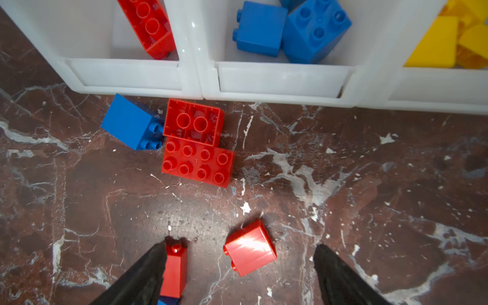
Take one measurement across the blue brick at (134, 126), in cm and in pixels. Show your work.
Real span ≈ 3.4 cm
Opposite edges: (126, 144), (144, 107)
Apparent span = √((144 − 126)² + (144 − 107)²) = 41 px
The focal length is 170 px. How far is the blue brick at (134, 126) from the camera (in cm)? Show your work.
Distance = focal length × real span ÷ apparent span = 170 × 3.4 ÷ 41 = 14.1 cm
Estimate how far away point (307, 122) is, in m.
0.163
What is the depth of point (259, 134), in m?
0.168
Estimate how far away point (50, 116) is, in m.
0.192
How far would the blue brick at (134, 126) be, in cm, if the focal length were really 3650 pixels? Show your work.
Distance = focal length × real span ÷ apparent span = 3650 × 3.4 ÷ 41 = 302.7 cm
